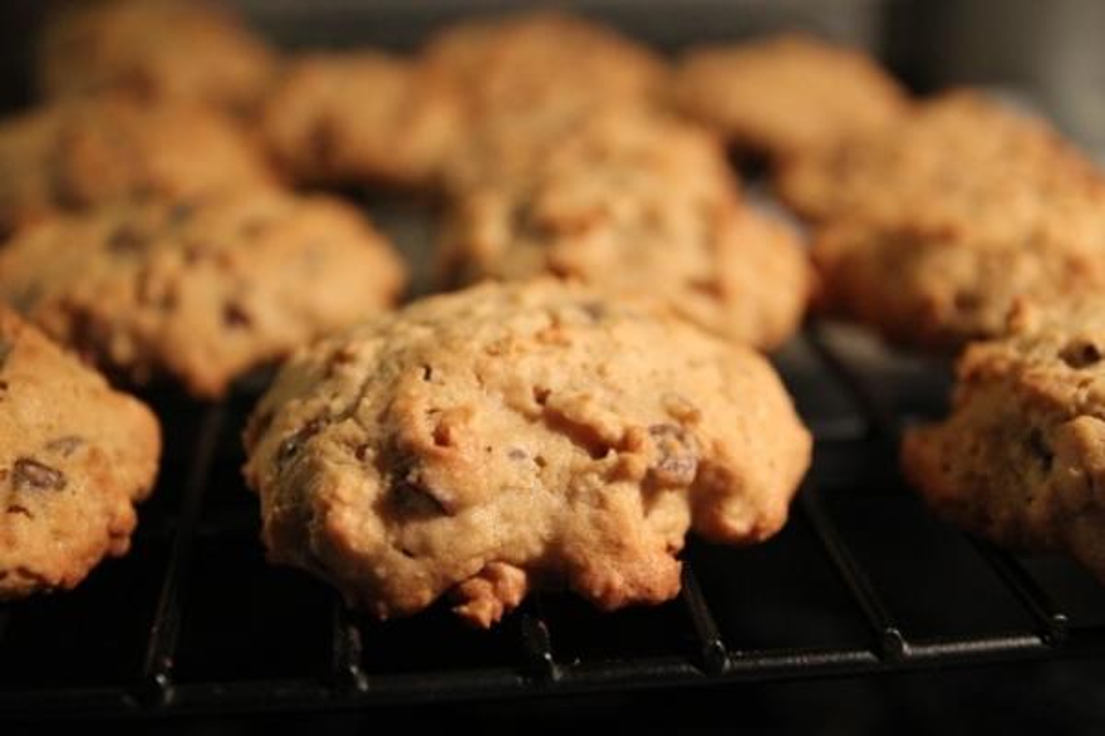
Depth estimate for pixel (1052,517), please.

22.4cm

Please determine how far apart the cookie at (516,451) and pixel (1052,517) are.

6.1cm

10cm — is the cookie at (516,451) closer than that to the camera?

No

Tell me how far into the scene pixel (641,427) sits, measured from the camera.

22.4cm

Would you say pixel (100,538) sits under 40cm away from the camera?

Yes

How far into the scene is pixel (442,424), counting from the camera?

22.0cm

